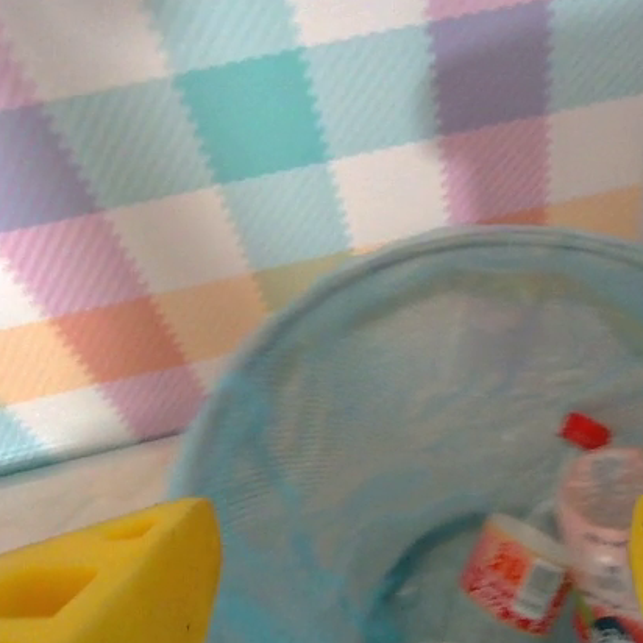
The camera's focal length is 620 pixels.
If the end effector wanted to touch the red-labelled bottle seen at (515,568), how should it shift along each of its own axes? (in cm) Right by 5.8 cm, then down by 22.9 cm, then forward by 18.3 cm
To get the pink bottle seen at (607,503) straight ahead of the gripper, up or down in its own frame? Down
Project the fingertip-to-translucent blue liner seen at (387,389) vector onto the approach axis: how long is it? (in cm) 24.9 cm
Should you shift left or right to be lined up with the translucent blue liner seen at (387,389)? Left
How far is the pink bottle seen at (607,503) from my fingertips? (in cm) 24.6 cm
